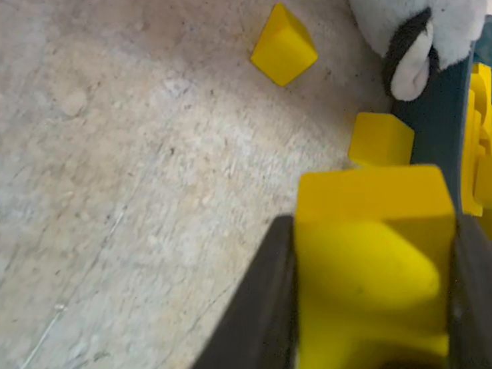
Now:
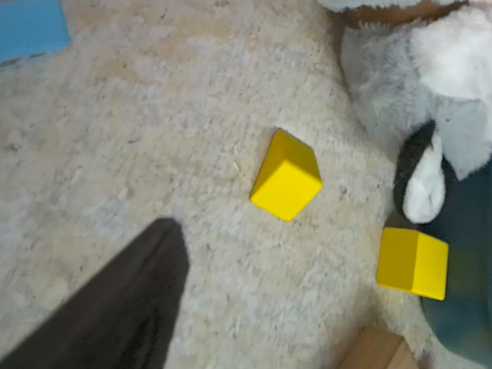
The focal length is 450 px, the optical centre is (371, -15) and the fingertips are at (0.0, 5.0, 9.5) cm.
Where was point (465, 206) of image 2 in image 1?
[439, 95]
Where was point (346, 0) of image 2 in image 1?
out of view
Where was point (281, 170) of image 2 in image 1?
[282, 36]
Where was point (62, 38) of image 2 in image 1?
out of view
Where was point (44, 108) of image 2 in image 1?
out of view
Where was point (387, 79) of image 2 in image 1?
out of view
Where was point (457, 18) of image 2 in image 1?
out of view
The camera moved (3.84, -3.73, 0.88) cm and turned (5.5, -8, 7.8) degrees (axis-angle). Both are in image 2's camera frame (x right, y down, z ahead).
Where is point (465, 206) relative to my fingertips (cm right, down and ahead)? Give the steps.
Same point in image 1: (439, 95)
Lens distortion: small, but non-square pixels can throw off triangulation
Depth by eye ≈ 28.5 cm
Right of the camera ≈ 6.0 cm
Down from the camera ≈ 13.1 cm
Offset = (right, down, depth) - fingertips = (6.0, 13.1, 28.5) - (0.0, 5.0, 9.5) = (6.0, 8.1, 19.0) cm
Would closing now pinch that exact spot? no
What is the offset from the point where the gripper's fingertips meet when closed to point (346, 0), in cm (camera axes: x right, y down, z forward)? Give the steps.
Same point in image 1: out of view, so can't triangulate
Depth by eye ≈ 25.2 cm
Right of the camera = (x - centre x) · depth / focal length = (346 - 371) · 25.2 / 450 = -1.4 cm
Down from the camera = (y - centre y) · depth / focal length = (0 - (-15)) · 25.2 / 450 = 0.8 cm
Offset = (right, down, depth) - fingertips = (-1.4, 0.8, 25.2) - (0.0, 5.0, 9.5) = (-1.4, -4.2, 15.7) cm
Would closing now pinch that exact spot? no
